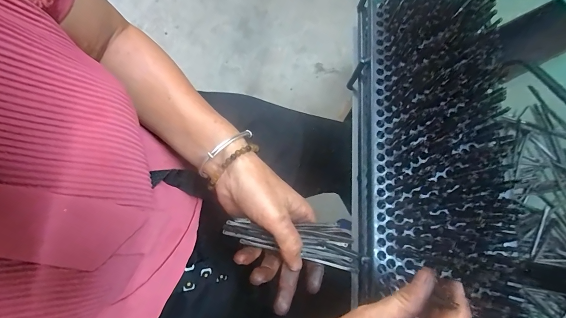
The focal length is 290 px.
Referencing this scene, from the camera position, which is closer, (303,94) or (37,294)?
(37,294)

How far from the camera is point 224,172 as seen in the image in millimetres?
262

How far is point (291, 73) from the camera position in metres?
1.07

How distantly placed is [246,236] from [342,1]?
1179mm

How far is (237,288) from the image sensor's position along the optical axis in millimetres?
375

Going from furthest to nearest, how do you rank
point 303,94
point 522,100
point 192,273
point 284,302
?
point 303,94 → point 522,100 → point 192,273 → point 284,302

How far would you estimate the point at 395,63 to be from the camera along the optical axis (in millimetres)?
309

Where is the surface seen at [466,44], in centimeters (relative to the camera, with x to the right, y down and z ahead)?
(18.6, -11.6, 29.3)

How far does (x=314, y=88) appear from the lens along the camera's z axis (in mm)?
1072

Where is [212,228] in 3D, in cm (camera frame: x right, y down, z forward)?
(-8.9, 8.8, 36.6)

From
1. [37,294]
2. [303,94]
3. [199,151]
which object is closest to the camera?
[37,294]

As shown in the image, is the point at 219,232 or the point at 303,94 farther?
the point at 303,94

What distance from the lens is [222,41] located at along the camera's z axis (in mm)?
1121

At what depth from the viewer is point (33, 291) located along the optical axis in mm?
172

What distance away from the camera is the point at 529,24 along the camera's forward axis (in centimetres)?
42.8

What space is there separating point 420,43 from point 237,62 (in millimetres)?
889

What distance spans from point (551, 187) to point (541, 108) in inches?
4.24

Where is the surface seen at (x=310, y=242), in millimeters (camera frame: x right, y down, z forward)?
(25, 78, 269)

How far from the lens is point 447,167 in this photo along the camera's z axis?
28.8 centimetres

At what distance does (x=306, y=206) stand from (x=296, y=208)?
1.0 cm

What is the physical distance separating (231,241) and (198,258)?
0.04 m

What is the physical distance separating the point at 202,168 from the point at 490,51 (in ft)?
1.01

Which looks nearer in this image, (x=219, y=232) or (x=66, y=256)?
(x=66, y=256)
